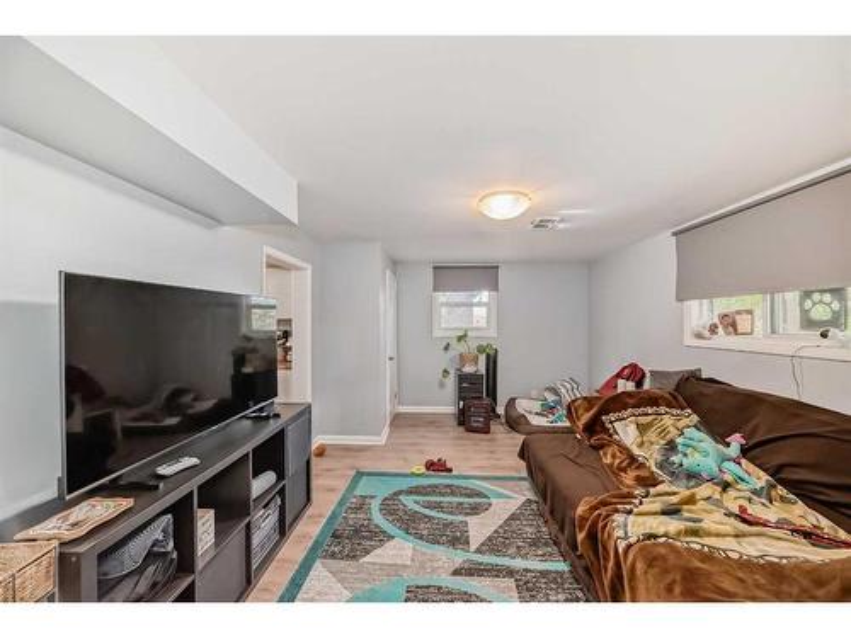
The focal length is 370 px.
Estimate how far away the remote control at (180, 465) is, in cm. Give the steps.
Edges: (155, 475), (198, 457)
True size parallel to the image plane ≈ 18.9 cm
Size in the image = sqrt((198 - 155)^2 + (475 - 457)^2) = 47 px
Depth = focal length * true size / size in the image = 370 * 18.9 / 47 = 148.8 cm
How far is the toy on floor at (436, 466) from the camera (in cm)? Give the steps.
Edges: (423, 465), (452, 467)
True size parallel to the image plane ≈ 26.1 cm
Size in the image = sqrt((452 - 423)^2 + (467 - 465)^2) = 29 px
Depth = focal length * true size / size in the image = 370 * 26.1 / 29 = 333.0 cm
